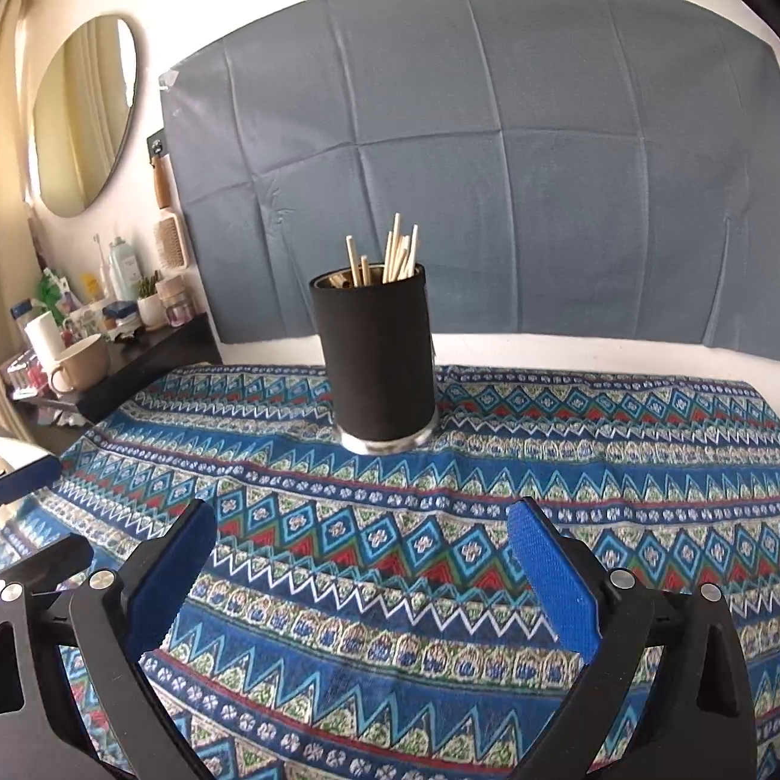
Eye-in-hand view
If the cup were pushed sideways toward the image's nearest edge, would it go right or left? left
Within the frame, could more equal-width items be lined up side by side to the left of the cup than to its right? no
